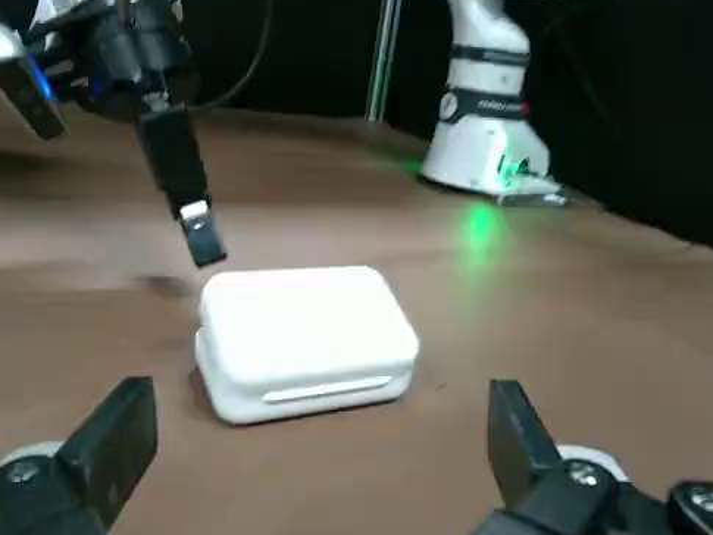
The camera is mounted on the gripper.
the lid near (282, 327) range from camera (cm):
28.7
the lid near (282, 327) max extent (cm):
10.7
